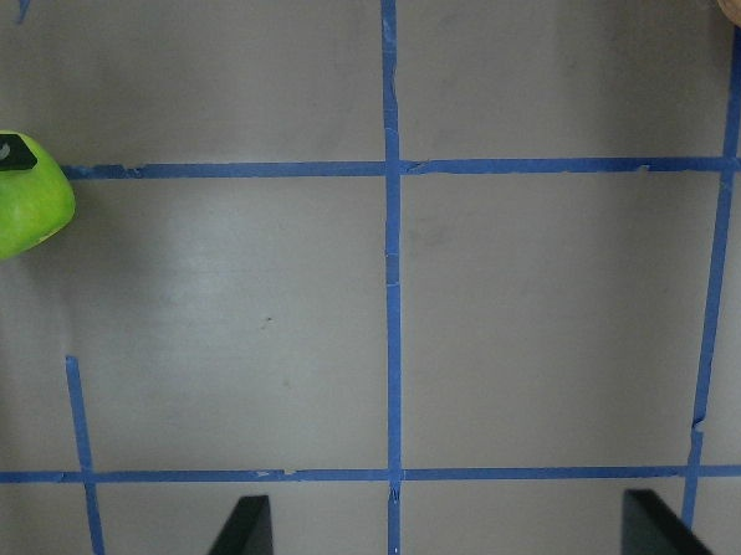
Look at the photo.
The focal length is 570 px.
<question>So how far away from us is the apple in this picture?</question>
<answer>Close to 35.8 centimeters.</answer>
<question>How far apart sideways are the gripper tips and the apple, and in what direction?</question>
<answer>Should be 24.0 centimeters left.</answer>
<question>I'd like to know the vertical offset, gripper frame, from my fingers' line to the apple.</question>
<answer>About 10.2 centimeters up.</answer>
